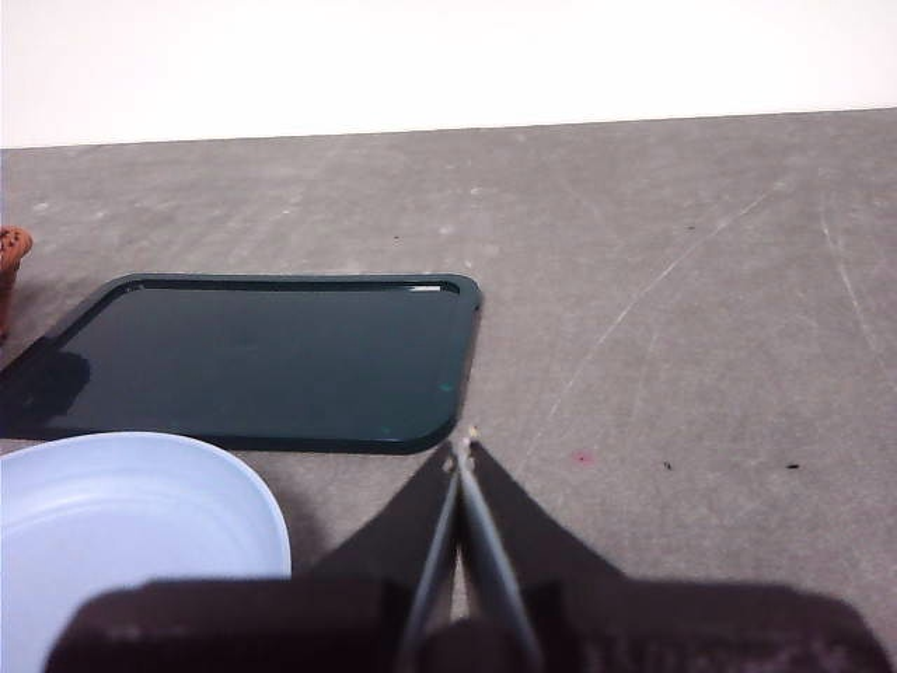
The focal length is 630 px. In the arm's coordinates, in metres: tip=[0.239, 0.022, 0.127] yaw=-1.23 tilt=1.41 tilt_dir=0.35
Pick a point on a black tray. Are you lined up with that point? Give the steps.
Black tray: pixel (268, 358)
Spot straight below the gripper: below the image
Gap right in the image ≈ -0.115 m
Gap up in the image ≈ 0.213 m
Image right, in the arm's axes = (cos(yaw), sin(yaw)) = (cos(-1.23), sin(-1.23)) = (0.334, -0.942)
Image up, in the arm's axes = (-sin(yaw), cos(yaw)) = (0.942, 0.334)
Move = gap right × image right + gap up × image up = -0.115 × (0.334, -0.942) + 0.213 × (0.942, 0.334) = (0.162, 0.179) m
Goal = tip + move = (0.239, 0.022) + (0.162, 0.179) = (0.401, 0.201) m
Distance to move = √(0.162² + 0.179²) = 0.241 m
Lined up (within 0.02 m)? 0.241 ≥ 0.02, so no
